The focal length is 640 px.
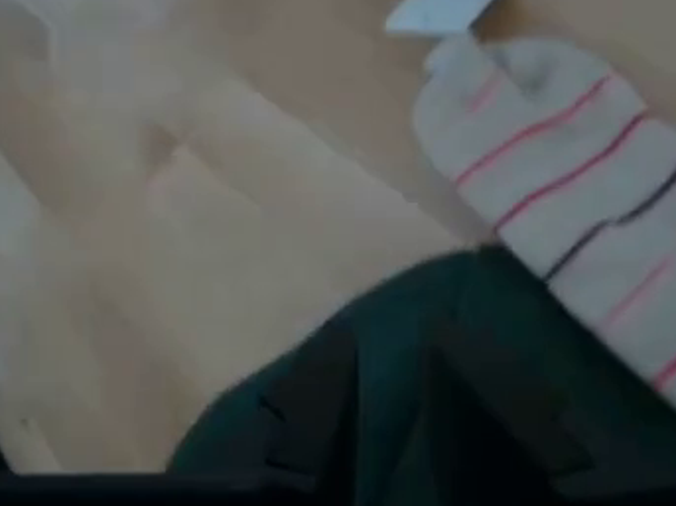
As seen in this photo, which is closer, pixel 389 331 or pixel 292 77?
pixel 389 331

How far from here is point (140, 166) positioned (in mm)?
347

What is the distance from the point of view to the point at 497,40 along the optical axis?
0.251 m

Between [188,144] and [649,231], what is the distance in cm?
22.7

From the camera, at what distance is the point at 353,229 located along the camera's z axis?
0.271 m

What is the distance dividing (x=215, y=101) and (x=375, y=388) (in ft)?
0.622

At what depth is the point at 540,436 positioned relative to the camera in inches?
2.57

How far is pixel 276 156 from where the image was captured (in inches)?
11.76

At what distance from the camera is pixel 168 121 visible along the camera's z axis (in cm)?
34.2

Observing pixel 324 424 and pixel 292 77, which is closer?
pixel 324 424

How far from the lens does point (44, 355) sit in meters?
0.360

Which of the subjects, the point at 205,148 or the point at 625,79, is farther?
the point at 205,148

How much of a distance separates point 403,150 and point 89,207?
0.198 meters

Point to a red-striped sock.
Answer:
[637,268]

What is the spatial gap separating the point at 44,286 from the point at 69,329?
3.8 cm

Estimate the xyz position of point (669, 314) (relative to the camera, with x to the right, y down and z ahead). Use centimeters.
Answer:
(9.2, 1.7, 17.9)

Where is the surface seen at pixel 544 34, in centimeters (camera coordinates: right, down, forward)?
(7.9, -8.4, 24.2)

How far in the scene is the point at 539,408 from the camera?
71 mm
